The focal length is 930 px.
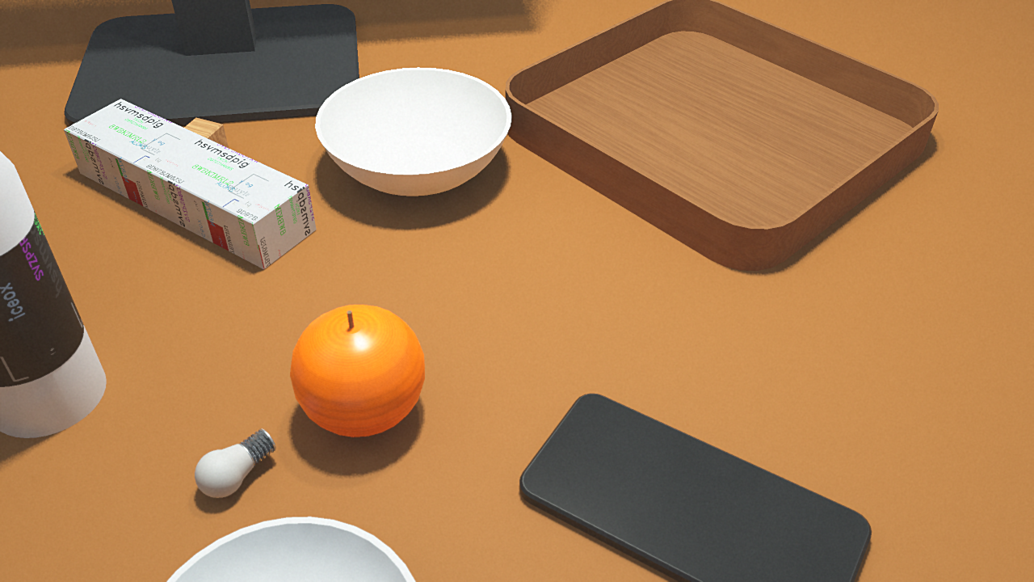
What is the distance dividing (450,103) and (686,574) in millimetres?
392

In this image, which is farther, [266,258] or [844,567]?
[266,258]

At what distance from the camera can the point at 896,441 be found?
487mm

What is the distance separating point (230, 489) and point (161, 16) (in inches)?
20.29

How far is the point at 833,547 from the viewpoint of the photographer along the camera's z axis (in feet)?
1.416

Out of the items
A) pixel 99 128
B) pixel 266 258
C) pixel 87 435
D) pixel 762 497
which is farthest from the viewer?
pixel 99 128

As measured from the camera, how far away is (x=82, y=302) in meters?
0.558

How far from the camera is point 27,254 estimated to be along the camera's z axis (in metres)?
0.427

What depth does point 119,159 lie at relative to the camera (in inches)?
23.85

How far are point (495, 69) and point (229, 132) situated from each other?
0.717ft

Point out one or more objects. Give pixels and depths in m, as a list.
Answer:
- tray (720, 127): 0.698 m
- monitor (219, 61): 0.748 m

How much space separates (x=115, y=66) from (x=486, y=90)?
0.310 meters

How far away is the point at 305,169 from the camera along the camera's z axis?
659 mm

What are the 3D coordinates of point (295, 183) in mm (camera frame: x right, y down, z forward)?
(-139, -68, 584)

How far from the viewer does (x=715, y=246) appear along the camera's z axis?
0.583m

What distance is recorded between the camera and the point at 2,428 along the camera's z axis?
1.580 feet

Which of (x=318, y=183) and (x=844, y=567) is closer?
(x=844, y=567)

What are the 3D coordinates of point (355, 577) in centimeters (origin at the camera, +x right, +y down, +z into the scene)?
(-7.1, 12.6, 41.0)
